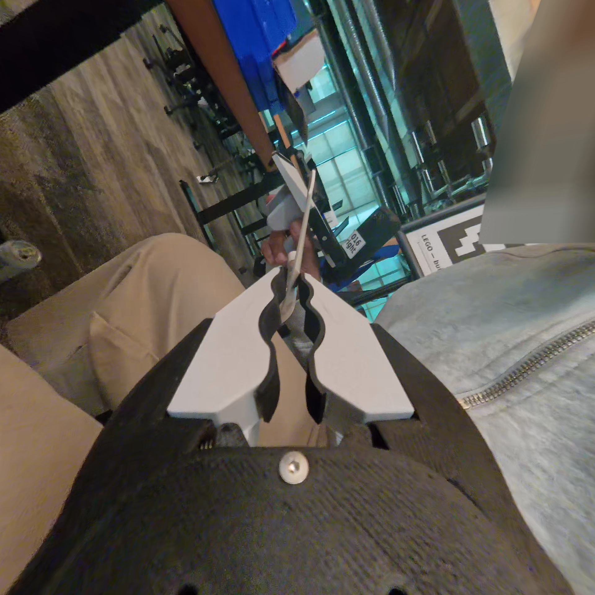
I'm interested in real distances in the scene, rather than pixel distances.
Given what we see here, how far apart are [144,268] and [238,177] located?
414.4 cm

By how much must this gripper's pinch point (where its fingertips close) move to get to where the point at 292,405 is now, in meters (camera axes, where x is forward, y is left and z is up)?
(0.154, 0.007, -0.147)

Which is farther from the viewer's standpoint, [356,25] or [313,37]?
[356,25]

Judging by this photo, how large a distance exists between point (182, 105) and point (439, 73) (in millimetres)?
3456

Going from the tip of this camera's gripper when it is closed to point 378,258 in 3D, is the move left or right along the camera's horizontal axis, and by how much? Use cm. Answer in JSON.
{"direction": "right", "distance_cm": 76.8}

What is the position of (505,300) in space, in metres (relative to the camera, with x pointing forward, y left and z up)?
(0.259, -0.216, -0.003)

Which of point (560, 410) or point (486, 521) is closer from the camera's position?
point (486, 521)

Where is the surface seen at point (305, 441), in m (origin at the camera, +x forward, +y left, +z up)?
(0.285, -0.009, -0.164)

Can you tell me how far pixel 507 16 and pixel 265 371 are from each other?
3.261 m

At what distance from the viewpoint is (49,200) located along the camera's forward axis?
0.782 metres

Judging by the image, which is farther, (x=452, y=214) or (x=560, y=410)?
(x=452, y=214)

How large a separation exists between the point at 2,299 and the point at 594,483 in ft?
3.151

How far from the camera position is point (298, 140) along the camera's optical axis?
12.038 feet

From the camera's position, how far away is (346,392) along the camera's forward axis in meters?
0.069

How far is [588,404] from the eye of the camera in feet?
0.553

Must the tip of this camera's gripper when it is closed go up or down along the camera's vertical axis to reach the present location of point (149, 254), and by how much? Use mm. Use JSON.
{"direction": "up", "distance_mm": 34}

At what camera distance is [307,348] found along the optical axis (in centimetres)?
43.5

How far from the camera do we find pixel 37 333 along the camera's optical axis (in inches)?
10.35

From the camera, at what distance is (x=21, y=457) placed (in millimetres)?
117

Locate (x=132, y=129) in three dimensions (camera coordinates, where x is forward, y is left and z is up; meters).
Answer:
(1.431, 0.948, 0.964)

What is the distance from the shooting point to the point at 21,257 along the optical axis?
0.540 meters

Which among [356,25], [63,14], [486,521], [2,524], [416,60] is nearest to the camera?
[486,521]

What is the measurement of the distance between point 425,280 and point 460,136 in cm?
431.9

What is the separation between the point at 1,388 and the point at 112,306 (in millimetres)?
133

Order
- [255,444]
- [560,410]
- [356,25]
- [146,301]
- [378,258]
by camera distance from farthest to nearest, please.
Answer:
1. [356,25]
2. [378,258]
3. [146,301]
4. [255,444]
5. [560,410]

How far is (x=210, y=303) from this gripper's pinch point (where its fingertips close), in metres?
0.174

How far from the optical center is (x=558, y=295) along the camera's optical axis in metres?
0.236
